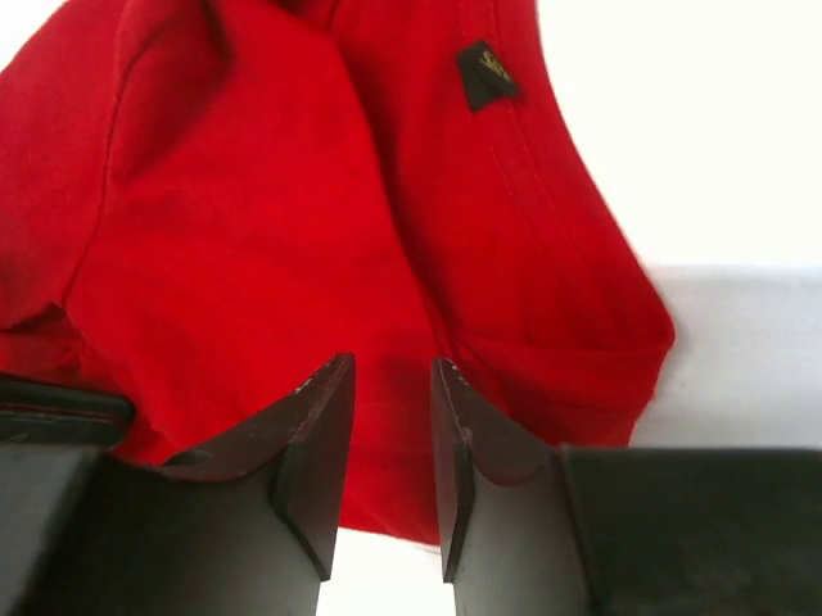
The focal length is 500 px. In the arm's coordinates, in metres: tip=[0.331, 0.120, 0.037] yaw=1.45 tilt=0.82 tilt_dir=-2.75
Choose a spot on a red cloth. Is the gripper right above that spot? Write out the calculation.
Red cloth: at (207, 238)
Where the gripper would land: (420, 356)
Gap right in the image: about -0.095 m
Gap up in the image: about 0.036 m
Image right, in the arm's axes = (cos(yaw), sin(yaw)) = (cos(1.45), sin(1.45)) = (0.121, 0.993)
Image up, in the arm's axes = (-sin(yaw), cos(yaw)) = (-0.993, 0.121)
Move = gap right * image right + gap up * image up = -0.095 * (0.121, 0.993) + 0.036 * (-0.993, 0.121) = (-0.047, -0.090) m
New position = tip + move = (0.331, 0.120) + (-0.047, -0.090) = (0.284, 0.030) m
Distance to move = sqrt((-0.047)^2 + (-0.090)^2) = 0.102 m
Lined up (within 0.02 m)? 0.102 >= 0.02, so no
